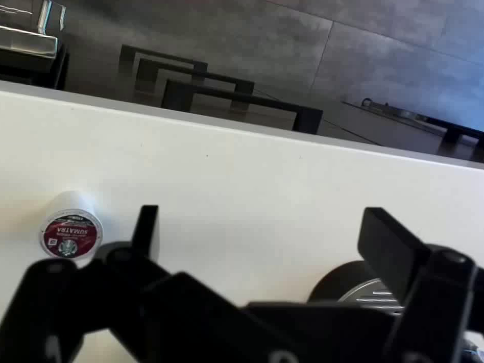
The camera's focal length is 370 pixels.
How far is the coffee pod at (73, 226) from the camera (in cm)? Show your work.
Physical span ≈ 4.8 cm
Edges: (46, 217), (102, 237)
Span in the image = √((102 - 46)² + (237 - 217)²) = 59 px
Depth = focal length × physical span / span in the image = 370 × 4.8 / 59 = 30.1 cm
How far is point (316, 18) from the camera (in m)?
1.174
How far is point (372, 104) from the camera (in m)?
1.269
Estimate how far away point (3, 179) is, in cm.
31.9
